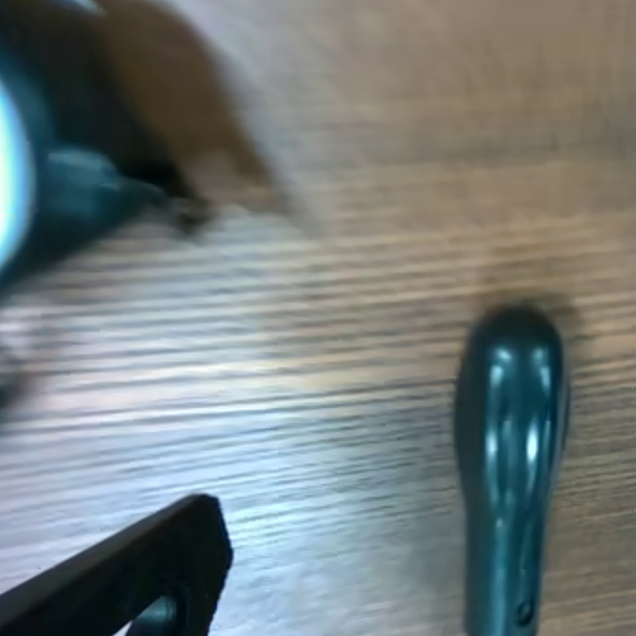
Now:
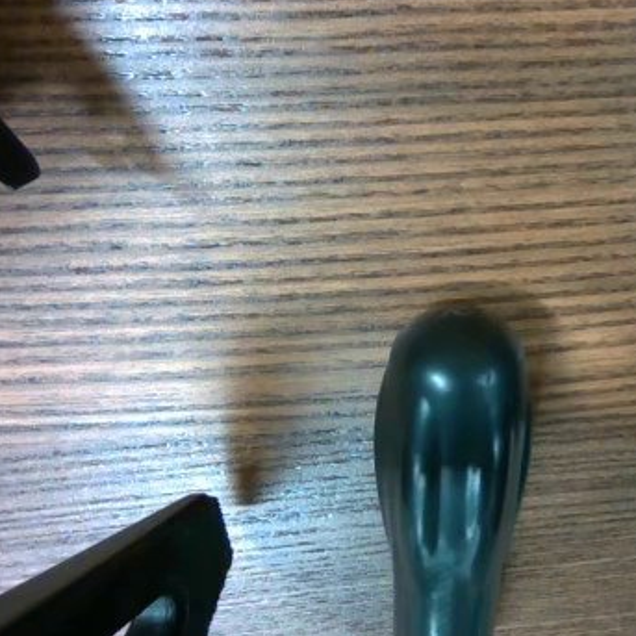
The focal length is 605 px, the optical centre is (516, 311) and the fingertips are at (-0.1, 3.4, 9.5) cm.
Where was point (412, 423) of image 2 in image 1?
[486, 392]
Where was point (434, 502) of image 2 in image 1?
[503, 464]
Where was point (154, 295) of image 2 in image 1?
[280, 308]
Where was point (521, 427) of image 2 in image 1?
[563, 399]
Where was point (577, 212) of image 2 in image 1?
[592, 232]
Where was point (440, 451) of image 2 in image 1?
[507, 414]
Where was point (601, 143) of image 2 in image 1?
[609, 181]
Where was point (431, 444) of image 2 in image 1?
[500, 407]
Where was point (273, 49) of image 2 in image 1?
[373, 122]
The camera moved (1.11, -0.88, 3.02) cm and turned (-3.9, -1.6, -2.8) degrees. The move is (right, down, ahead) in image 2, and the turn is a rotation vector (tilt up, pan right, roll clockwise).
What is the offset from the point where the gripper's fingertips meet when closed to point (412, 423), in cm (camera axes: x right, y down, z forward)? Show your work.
Match in image 1: (486, 392)
Lens distortion: small
Without the rotation = (486, 392) rotated by (3.9, 1.6, 2.8) degrees = (500, 349)
Parallax in x = 500 - 412 = 88 px
Pixels from centre = 500 - 516 = -16 px
Depth = (focal length · move right - pixels from centre · move ahead) / parallax = (605 · 1.11 - (-16) · 3.02) / 88 = (671.55 - (-48.32)) / 88 = 719.87 / 88 = 8.2 cm
Right of the camera = (x - centre x) · depth / focal length = (412 - 516) · 8.2 / 605 = -1.4 cm
Down from the camera = (y - centre y) · depth / focal length = (423 - 311) · 8.2 / 605 = 1.5 cm
Offset = (right, down, depth) - fingertips = (-1.4, 1.5, 8.2) - (-0.1, 3.4, 9.5) = (-1.3, -1.9, -1.3) cm
Would the fingertips close on that exact spot? no
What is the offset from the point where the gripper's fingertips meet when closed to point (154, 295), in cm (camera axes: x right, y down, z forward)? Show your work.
Match in image 1: (280, 308)
Lens distortion: small
Without the rotation = (280, 308) rotated by (3.9, 1.6, 2.8) degrees = (300, 256)
Parallax in x = 300 - 154 = 146 px
Pixels from centre = 300 - 516 = -216 px
Depth = (focal length · move right - pixels from centre · move ahead) / parallax = (605 · 1.11 - (-216) · 3.02) / 146 = (671.55 - (-652.32)) / 146 = 1323.87 / 146 = 9.1 cm
Right of the camera = (x - centre x) · depth / focal length = (154 - 516) · 9.1 / 605 = -5.4 cm
Down from the camera = (y - centre y) · depth / focal length = (295 - 311) · 9.1 / 605 = -0.2 cm
Offset = (right, down, depth) - fingertips = (-5.4, -0.2, 9.1) - (-0.1, 3.4, 9.5) = (-5.3, -3.6, -0.4) cm
Would the fingertips close on that exact spot? no
